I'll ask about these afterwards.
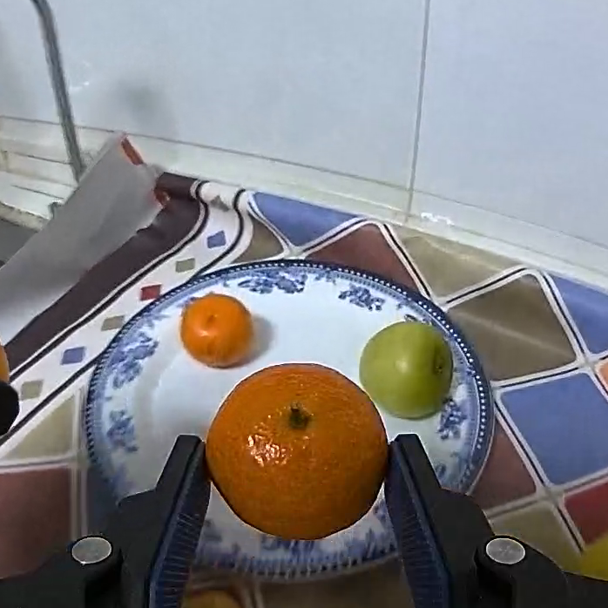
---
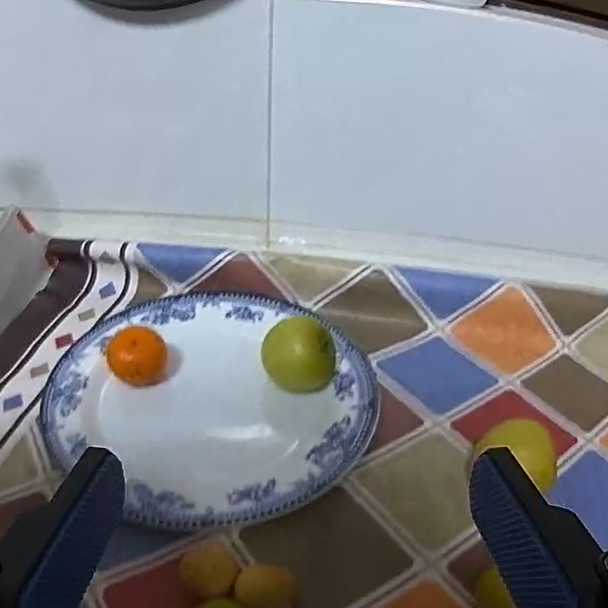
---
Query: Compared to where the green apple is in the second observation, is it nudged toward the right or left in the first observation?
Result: Right.
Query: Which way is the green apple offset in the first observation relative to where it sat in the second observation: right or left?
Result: Right.
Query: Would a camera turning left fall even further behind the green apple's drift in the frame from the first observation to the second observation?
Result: No.
